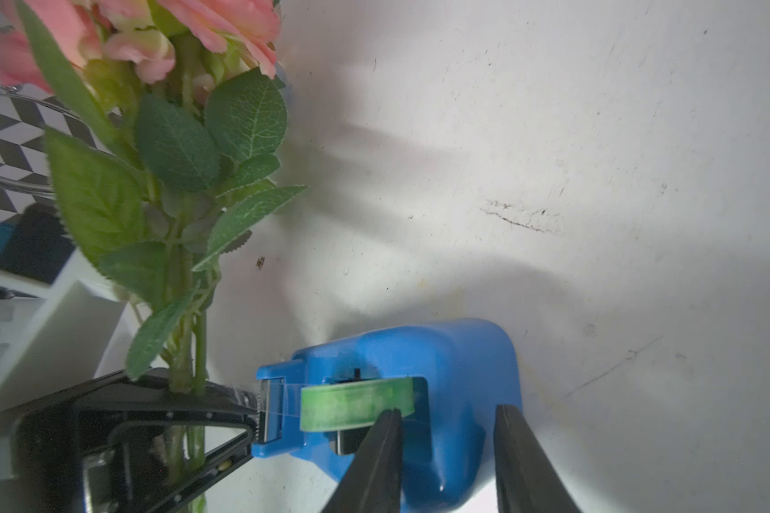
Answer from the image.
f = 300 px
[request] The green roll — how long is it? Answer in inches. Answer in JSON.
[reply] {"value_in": 1.4}
